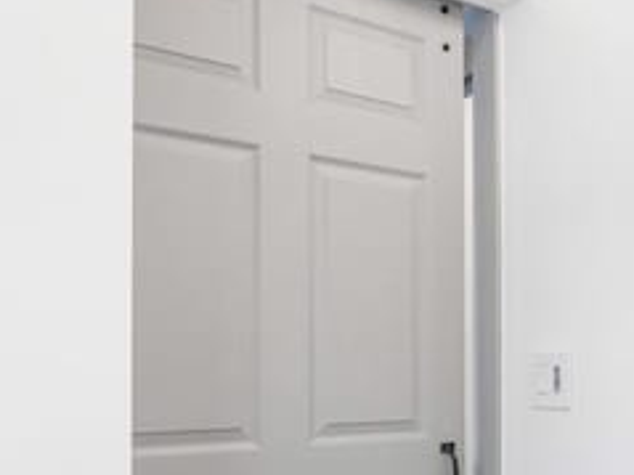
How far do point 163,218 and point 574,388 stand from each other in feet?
2.85

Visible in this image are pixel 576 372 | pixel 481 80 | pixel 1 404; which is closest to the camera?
pixel 1 404

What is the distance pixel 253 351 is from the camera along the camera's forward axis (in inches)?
65.9

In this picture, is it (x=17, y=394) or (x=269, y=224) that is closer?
(x=17, y=394)

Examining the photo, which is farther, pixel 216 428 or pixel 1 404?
pixel 216 428

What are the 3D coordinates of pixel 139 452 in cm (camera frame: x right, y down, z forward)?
(-32, 40, 155)

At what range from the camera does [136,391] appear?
156 cm

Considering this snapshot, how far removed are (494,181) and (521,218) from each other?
5.2 inches

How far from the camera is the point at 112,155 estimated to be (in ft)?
4.38

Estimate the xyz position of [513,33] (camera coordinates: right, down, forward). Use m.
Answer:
(0.46, -0.46, 1.90)

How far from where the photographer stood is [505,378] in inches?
70.7

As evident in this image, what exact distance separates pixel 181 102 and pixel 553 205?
2.52 feet

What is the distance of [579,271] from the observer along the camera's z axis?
5.30 ft

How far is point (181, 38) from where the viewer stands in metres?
1.70

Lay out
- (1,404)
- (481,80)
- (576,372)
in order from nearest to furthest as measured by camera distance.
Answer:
1. (1,404)
2. (576,372)
3. (481,80)

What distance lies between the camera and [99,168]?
132 centimetres

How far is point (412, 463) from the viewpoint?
1811 millimetres

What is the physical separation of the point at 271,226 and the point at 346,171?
22 centimetres

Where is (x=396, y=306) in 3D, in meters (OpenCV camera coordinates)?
(0.18, 0.16, 1.83)

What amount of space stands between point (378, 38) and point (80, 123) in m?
0.80

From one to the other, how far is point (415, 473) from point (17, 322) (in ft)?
3.12

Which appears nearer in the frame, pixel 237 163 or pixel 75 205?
pixel 75 205

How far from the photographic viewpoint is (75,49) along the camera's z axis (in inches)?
52.7
